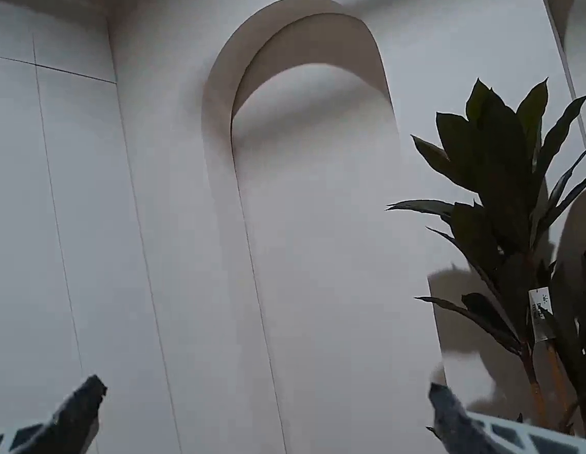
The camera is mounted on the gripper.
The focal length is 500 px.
Tell me if the point at [22, 51] is nearer to the camera than 3 m. Write 1 for yes and 0 for no.

1

Check if the point at [529, 227] is closer to camera than the point at [350, 430]. Write 1 for yes and 0 for no.

1

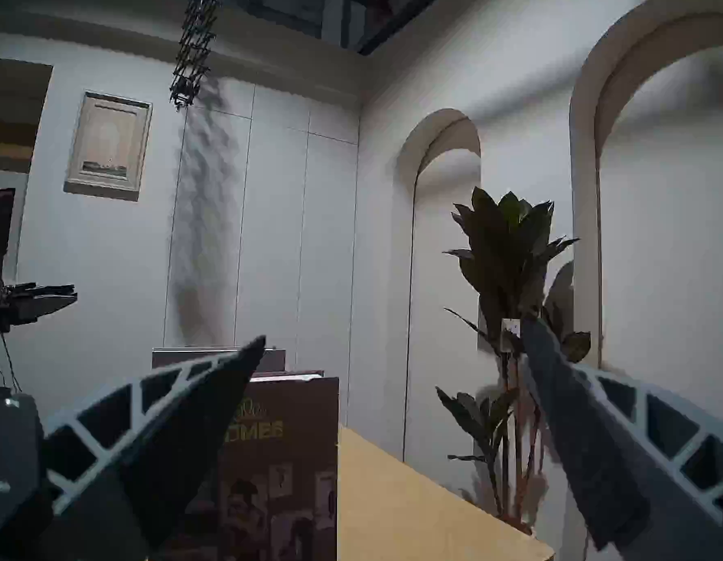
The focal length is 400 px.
Tell me if the point at [417, 44] is nearer to the camera than 1 m. Write 1 for yes and 0 for no.

0

Check if the point at [462, 288] is closer to camera than the point at [338, 69]. Write 1 for yes and 0 for no.

1

